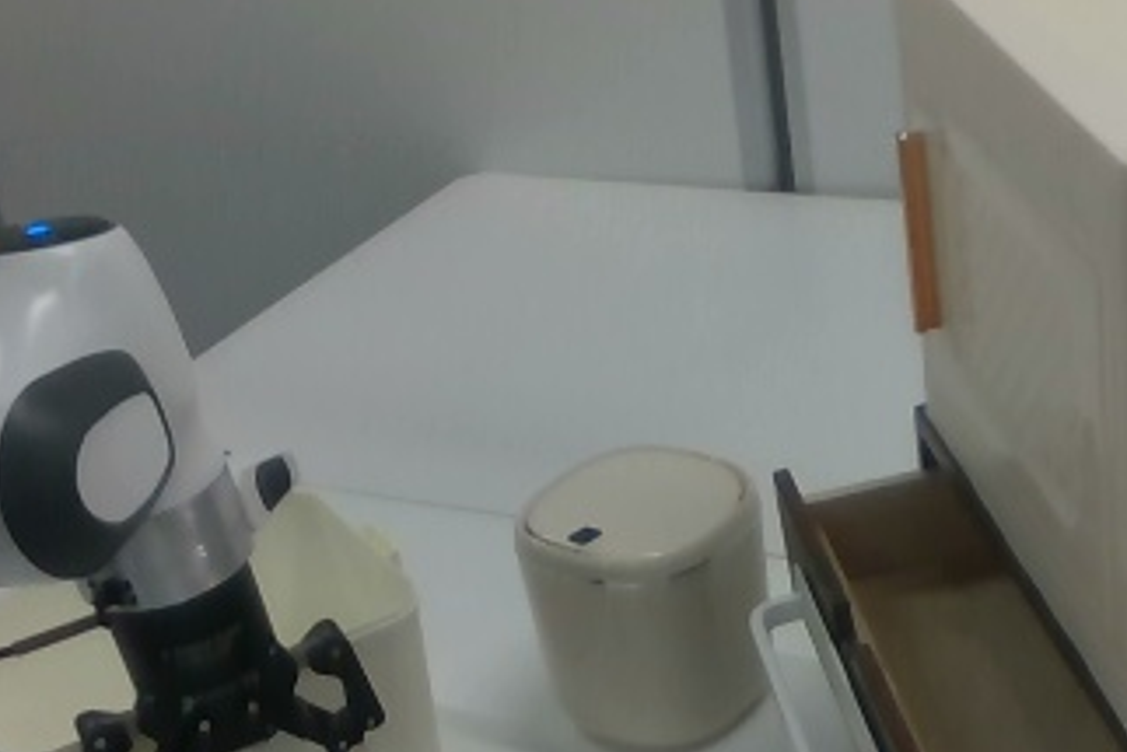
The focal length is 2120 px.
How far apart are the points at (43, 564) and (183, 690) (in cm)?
15.8
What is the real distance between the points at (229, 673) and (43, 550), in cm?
16.8
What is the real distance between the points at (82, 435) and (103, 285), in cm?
8.7
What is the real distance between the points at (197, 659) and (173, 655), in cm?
1.2
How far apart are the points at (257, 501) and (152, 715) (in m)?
0.12
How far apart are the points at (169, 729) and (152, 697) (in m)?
0.02
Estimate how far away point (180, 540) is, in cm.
100.0
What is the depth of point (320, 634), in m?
1.10
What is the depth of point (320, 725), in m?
1.11
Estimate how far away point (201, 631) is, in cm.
103.1
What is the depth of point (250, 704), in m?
1.08
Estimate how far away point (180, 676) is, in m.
1.04
